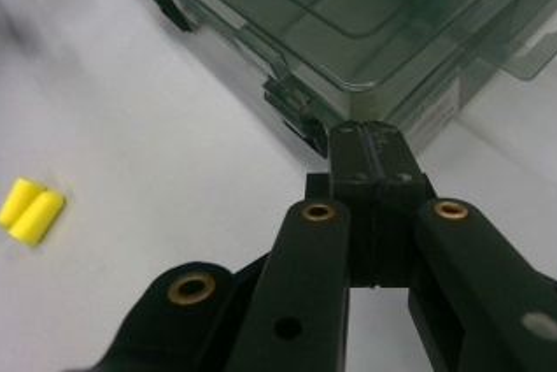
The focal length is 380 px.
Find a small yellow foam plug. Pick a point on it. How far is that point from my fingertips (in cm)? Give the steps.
Where the fingertips would meet: pixel (364, 183), depth ≈ 11.2 cm
Small yellow foam plug: pixel (34, 204), depth ≈ 17.6 cm
Forward = object depth - fingertip depth = 17.6 - 11.2 = 6.4 cm
Right of the fingertips ≈ -14.9 cm
Down from the fingertips ≈ 1.4 cm
Total distance = √(forward² + right² + down²) = √(6.4² + (-14.9)² + 1.4²) = 16.3 cm
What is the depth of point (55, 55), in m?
0.24
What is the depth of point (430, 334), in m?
0.07
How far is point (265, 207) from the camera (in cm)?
15.3
